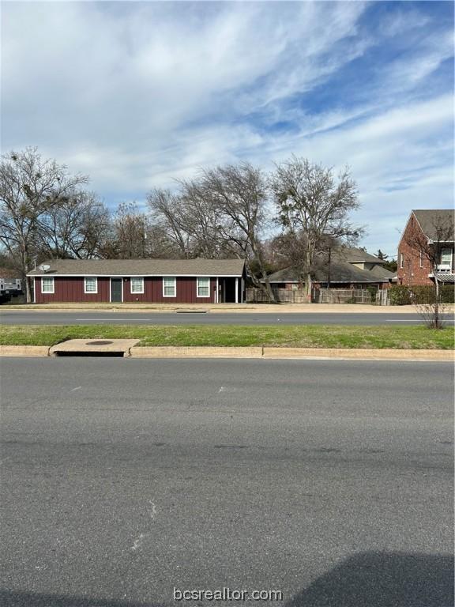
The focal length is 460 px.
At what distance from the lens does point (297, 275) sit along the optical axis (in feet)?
158

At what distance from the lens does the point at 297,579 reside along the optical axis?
8.92 feet

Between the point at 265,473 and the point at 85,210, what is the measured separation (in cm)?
4987

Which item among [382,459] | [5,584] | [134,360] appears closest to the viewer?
[5,584]

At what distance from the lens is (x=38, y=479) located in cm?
408

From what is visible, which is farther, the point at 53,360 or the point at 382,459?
the point at 53,360

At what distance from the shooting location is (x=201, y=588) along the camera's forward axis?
2654 millimetres

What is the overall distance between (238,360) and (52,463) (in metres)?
5.98

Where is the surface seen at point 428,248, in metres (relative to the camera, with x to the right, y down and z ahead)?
(9.49, -2.59, 21.58)

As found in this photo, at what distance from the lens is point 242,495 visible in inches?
148

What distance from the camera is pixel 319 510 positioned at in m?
3.50

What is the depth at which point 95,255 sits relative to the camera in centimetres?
5478

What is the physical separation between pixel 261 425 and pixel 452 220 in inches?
1333

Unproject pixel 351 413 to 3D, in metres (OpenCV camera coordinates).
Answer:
(1.64, 1.46, 6.05)

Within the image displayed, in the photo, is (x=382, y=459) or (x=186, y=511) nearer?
(x=186, y=511)

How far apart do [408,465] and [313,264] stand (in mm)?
40447

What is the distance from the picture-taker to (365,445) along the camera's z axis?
4.90 m

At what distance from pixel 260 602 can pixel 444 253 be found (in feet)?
137

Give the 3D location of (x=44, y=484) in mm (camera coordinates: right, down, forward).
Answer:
(-1585, 1572, 3963)

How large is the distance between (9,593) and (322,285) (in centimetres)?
5244

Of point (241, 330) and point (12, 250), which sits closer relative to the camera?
point (241, 330)

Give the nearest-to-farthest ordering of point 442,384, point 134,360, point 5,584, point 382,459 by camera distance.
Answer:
point 5,584 → point 382,459 → point 442,384 → point 134,360

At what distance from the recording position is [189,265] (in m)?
37.2
